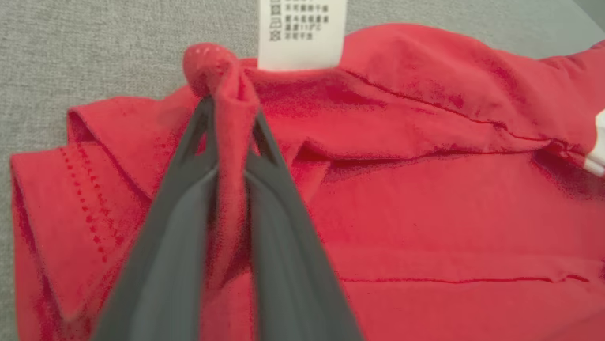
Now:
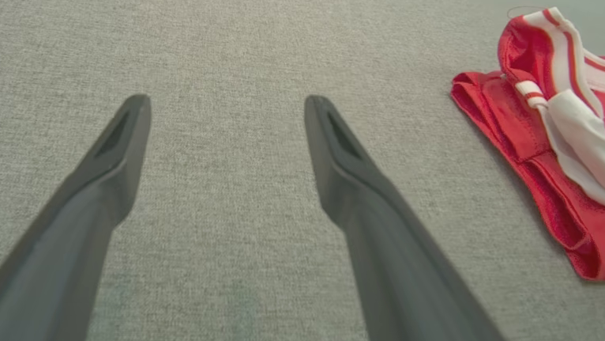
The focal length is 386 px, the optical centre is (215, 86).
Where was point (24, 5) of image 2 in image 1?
out of view
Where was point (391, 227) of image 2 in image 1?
on the gripper
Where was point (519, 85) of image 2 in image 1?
moved
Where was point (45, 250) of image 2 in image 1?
on the gripper
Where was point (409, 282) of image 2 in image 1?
on the gripper
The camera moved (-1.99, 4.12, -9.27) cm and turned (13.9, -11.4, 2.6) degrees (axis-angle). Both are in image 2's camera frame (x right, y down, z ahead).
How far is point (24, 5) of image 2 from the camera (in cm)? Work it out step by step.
Match in image 1: out of view, so can't triangulate
Depth by eye ≈ 23.3 cm
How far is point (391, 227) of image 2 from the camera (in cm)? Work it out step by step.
Match in image 1: it moves with the camera, so can't triangulate
Depth by eye ≈ 7.1 cm
